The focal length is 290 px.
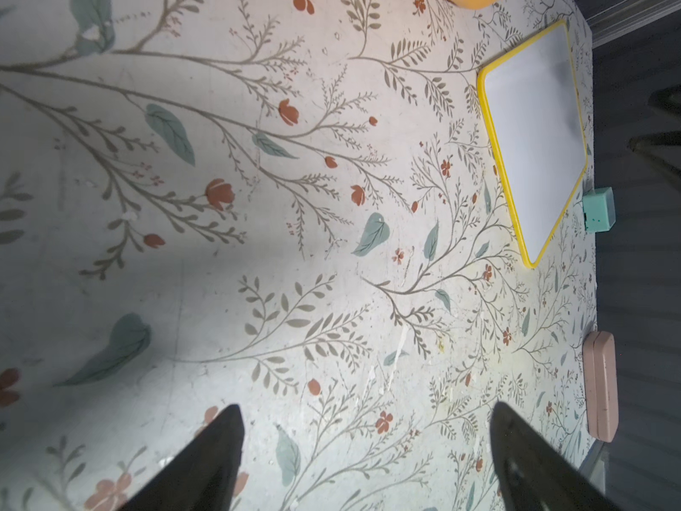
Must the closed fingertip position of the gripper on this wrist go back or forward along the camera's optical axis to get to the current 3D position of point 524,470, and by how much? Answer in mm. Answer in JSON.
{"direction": "back", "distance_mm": 24}

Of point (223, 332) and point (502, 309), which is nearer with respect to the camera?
point (223, 332)

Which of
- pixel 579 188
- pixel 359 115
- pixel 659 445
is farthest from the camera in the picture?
pixel 659 445

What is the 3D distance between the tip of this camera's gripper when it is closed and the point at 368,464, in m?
0.109

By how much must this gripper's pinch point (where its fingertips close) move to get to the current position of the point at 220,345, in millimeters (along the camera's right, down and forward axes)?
(-60, -14, 34)

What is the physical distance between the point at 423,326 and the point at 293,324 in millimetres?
105

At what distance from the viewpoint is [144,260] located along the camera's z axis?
114 millimetres

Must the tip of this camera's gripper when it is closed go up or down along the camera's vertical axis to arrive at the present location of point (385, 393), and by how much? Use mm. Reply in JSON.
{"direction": "down", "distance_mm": 34}

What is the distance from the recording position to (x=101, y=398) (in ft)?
0.351

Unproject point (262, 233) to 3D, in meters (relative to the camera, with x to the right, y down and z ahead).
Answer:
(-0.036, -0.010, 0.139)

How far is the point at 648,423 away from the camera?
0.481m

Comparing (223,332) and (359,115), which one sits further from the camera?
(359,115)

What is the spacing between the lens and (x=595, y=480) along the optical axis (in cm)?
49.1

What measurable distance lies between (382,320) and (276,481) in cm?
9.6

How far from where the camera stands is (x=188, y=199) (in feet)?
0.400

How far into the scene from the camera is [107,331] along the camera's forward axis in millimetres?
108

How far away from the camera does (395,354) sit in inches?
7.50

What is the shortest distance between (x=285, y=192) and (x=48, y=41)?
0.288 ft

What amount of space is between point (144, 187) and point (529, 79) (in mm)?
400

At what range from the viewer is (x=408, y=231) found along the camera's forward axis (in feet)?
0.651

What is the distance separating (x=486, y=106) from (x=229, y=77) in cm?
23.0

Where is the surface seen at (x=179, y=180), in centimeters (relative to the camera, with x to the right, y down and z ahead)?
(-6.4, -2.8, 12.0)

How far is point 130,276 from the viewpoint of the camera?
111mm

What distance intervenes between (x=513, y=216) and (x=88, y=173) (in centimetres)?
32.9

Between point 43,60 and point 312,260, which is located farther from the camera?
point 312,260

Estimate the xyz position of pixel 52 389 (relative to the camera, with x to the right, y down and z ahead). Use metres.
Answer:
(-0.092, 0.040, 0.100)

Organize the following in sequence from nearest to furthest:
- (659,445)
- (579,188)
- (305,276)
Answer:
(305,276)
(579,188)
(659,445)
